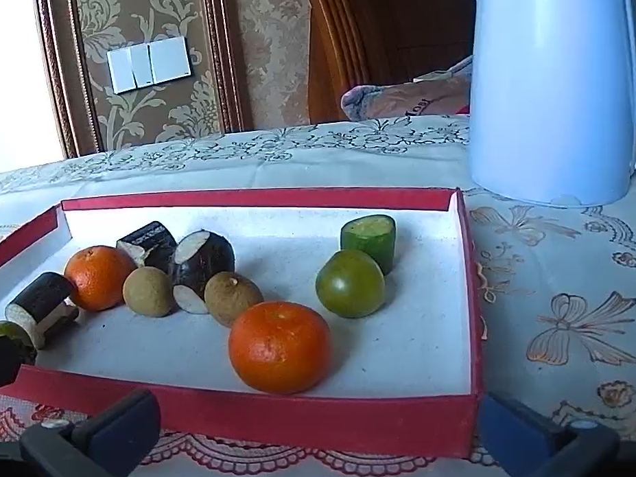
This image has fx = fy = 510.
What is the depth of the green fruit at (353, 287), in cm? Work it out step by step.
True size ≈ 3.4 cm
Edges: (327, 261), (376, 310)
Size in the image = √((376 − 327)² + (310 − 261)²) = 69 px
Distance = focal length × true size ÷ size in the image = 510 × 3.4 ÷ 69 = 25.1 cm
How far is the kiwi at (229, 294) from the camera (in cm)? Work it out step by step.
True size ≈ 2.6 cm
Edges: (208, 311), (249, 279)
Size in the image = √((249 − 208)² + (311 − 279)²) = 52 px
Distance = focal length × true size ÷ size in the image = 510 × 2.6 ÷ 52 = 25.5 cm
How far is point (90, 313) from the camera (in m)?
0.295
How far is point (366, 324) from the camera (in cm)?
25.7
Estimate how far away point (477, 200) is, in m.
0.385
